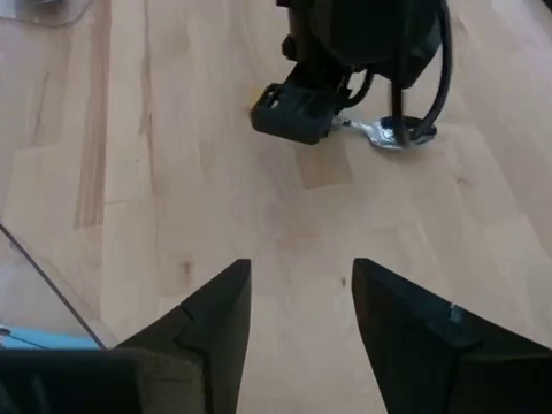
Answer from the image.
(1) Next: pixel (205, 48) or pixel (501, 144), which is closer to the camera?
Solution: Pixel (501, 144), I think.
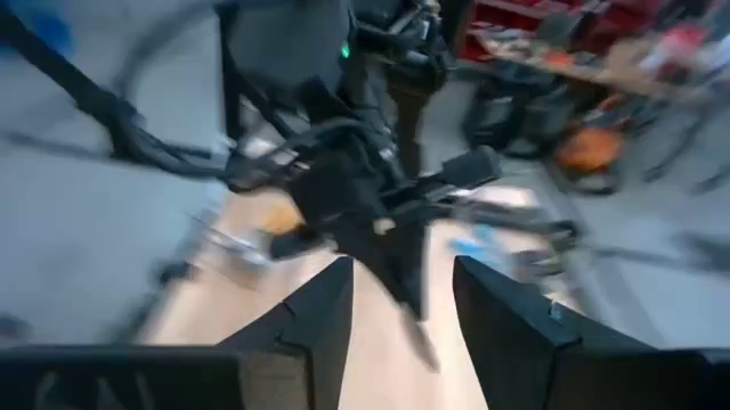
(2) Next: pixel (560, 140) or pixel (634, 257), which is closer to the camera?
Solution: Pixel (634, 257), I think.
